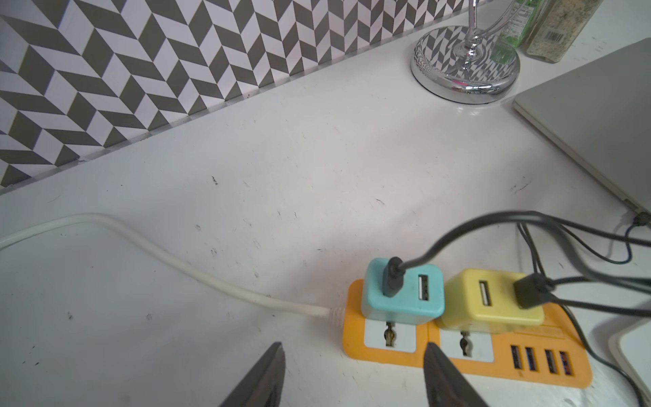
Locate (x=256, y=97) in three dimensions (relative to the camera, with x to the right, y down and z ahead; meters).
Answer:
(-0.116, -0.151, 0.315)

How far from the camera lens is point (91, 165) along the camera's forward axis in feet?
0.882

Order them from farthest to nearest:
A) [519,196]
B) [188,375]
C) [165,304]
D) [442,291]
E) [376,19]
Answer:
[376,19], [519,196], [165,304], [188,375], [442,291]

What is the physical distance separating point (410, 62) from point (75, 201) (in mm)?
450

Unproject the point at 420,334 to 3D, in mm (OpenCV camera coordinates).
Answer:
(52, 74, 149)

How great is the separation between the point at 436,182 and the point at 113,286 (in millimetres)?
319

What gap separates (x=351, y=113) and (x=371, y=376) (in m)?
0.267

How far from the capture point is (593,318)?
18.2cm

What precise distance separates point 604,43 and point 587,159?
0.261 metres

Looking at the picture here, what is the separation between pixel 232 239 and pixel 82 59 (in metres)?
0.220

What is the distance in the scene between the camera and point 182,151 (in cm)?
27.3

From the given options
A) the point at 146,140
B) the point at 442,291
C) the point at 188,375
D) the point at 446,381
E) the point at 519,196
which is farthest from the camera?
the point at 146,140

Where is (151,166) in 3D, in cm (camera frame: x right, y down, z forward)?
(-21.8, -5.2, 26.2)

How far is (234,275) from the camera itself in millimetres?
202

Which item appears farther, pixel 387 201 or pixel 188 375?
pixel 387 201

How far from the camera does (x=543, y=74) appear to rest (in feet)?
1.055

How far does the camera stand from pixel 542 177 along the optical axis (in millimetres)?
243

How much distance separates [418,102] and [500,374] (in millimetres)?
282

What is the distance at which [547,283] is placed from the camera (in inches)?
4.40

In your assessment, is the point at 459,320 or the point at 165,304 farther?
the point at 165,304

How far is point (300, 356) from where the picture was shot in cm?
17.3

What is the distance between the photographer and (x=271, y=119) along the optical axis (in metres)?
0.294
